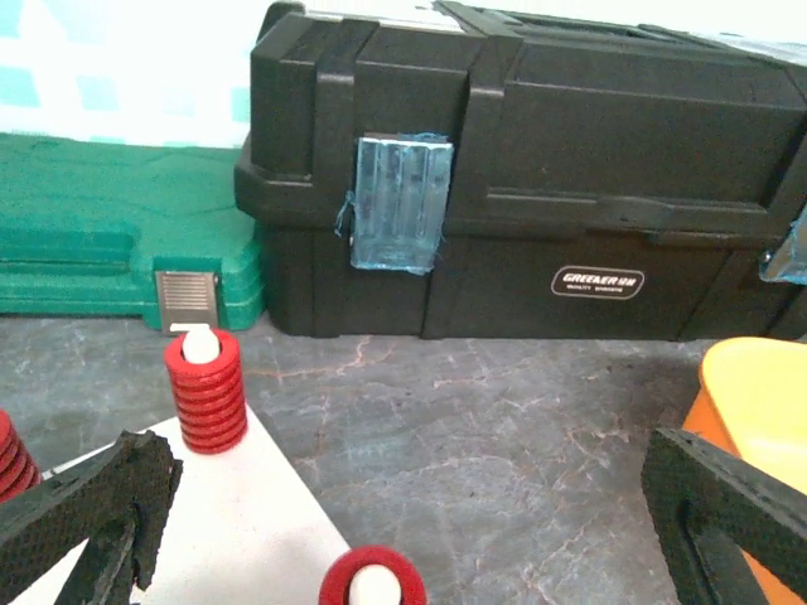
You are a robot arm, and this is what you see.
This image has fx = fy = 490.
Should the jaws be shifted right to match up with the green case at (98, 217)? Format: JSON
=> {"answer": false}
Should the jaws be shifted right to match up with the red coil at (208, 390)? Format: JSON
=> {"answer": false}
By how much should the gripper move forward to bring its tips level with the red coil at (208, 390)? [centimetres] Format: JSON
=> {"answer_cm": 10.2}
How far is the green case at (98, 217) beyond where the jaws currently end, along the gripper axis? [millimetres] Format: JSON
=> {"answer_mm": 231}
